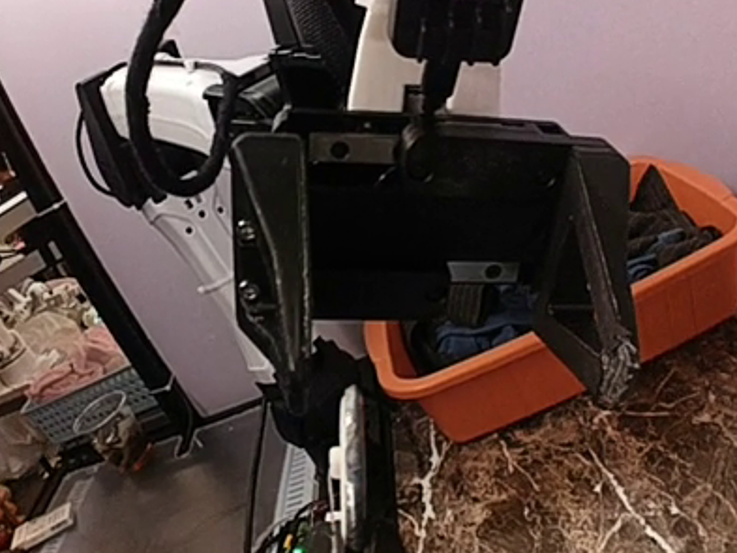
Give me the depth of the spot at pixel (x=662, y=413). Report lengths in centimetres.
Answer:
51.3 centimetres
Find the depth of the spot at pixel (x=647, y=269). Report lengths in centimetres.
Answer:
58.2 centimetres
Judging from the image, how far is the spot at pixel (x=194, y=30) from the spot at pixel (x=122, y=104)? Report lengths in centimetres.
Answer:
26.9 centimetres
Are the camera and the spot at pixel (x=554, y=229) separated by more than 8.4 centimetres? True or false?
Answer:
true
